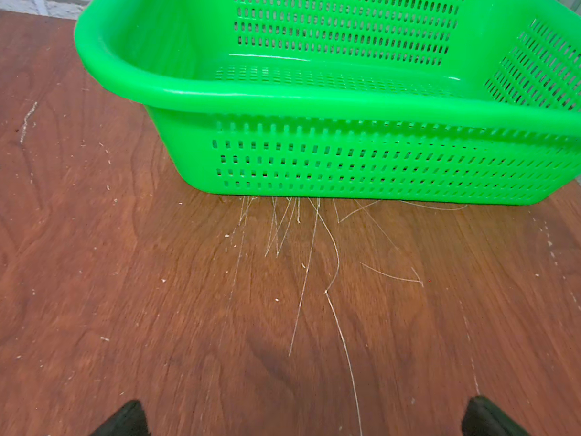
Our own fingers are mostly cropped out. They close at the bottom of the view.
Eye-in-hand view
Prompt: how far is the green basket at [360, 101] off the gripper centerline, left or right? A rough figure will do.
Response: 2 centimeters to the right

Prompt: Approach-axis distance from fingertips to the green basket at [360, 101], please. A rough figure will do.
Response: 11 centimeters

